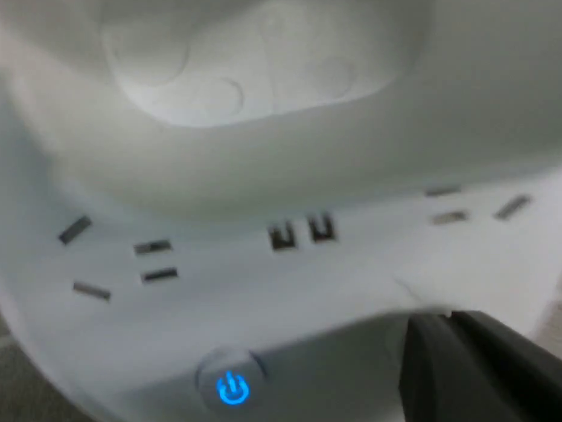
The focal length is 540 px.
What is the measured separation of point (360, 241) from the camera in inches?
4.77

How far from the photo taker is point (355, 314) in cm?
12.5

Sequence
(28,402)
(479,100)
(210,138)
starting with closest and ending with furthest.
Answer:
(479,100), (210,138), (28,402)

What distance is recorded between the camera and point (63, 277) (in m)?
0.11

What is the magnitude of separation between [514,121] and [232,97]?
56mm

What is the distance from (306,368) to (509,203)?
0.06 m

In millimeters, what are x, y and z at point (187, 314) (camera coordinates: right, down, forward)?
(-20, 22, 117)

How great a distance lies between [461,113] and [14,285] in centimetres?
9.1

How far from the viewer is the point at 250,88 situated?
11.1 cm

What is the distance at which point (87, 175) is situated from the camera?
0.185ft

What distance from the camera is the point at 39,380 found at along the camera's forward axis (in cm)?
14.5

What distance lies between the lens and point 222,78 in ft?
0.36

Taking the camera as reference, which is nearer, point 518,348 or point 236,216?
point 236,216

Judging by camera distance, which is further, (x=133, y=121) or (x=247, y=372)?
(x=247, y=372)

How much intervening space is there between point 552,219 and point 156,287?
91 mm

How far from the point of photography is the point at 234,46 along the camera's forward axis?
4.30 inches

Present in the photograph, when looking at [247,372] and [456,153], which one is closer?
[456,153]

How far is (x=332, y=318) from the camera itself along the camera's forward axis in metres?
0.12

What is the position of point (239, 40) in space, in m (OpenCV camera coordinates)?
(-0.008, -0.034, 0.109)

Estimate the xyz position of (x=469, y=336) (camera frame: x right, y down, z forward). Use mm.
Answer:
(36, 24, 107)

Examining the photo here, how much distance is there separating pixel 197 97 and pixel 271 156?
21mm

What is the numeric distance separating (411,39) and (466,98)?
0.03 m

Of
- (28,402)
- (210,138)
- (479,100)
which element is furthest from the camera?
(28,402)
